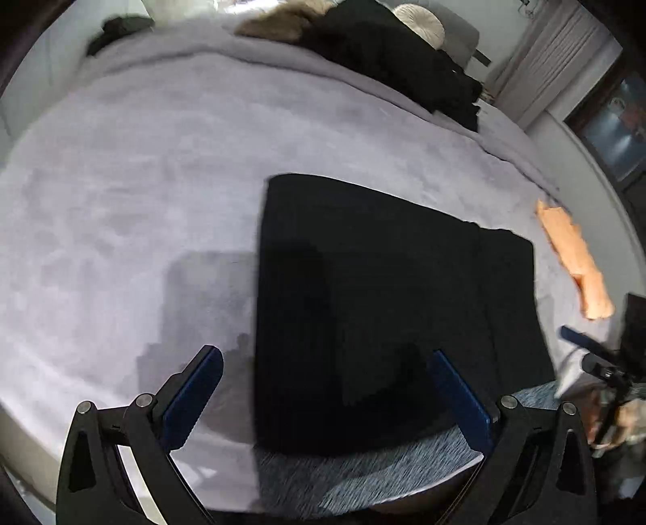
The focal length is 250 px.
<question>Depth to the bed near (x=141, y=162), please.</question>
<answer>approx. 7.2 in</answer>
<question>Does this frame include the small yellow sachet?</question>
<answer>no</answer>
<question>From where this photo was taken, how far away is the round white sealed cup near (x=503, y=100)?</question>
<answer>can't see any round white sealed cup</answer>
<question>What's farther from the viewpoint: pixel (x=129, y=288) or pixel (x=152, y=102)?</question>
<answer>pixel (x=152, y=102)</answer>
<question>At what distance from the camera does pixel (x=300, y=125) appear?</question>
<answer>approx. 10.1 in</answer>
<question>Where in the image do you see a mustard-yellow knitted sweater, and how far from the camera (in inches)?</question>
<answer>mustard-yellow knitted sweater not found</answer>
